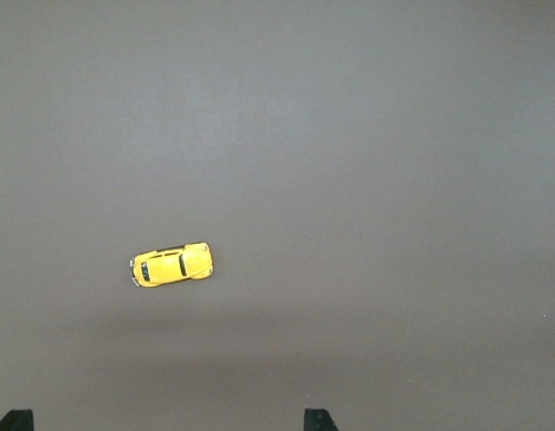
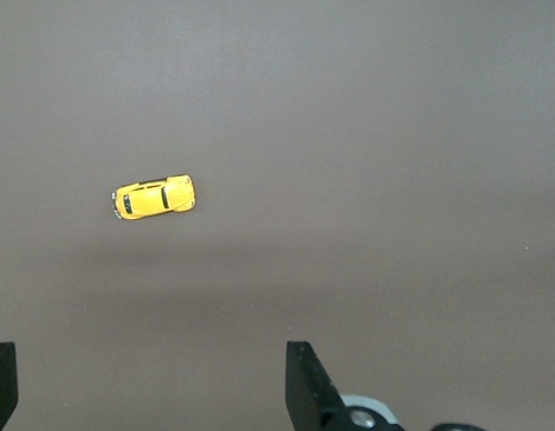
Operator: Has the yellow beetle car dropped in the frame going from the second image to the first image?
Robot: Yes
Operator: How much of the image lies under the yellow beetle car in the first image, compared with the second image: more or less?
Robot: Less
